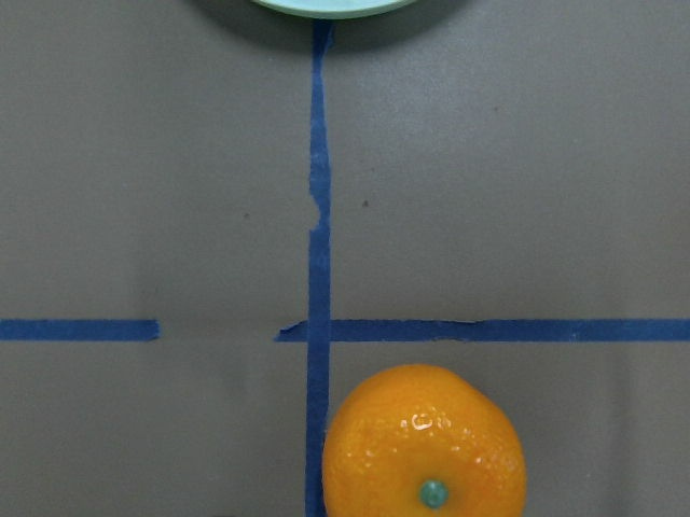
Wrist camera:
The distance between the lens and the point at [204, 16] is 0.239 meters.
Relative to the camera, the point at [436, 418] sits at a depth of 0.169 meters.
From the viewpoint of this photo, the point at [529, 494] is 0.214 meters away.
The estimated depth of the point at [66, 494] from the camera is 0.220 meters.
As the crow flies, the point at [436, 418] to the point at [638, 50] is 0.194 meters.
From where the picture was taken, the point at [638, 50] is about 0.230 meters away.
